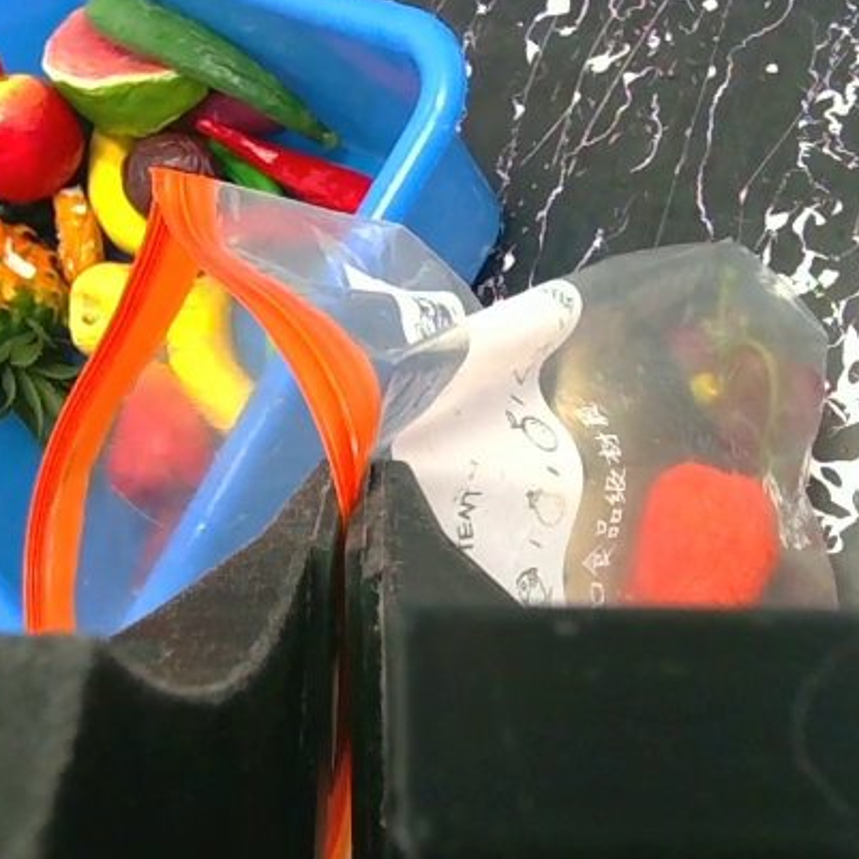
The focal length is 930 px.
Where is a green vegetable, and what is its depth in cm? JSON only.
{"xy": [127, 18], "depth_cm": 49.5}
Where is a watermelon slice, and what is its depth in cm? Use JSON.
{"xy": [121, 88], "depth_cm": 50.6}
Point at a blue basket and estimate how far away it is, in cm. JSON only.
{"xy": [354, 50], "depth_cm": 39.0}
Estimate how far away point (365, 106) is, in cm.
44.8
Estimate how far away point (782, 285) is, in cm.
38.4
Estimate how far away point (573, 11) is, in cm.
47.5
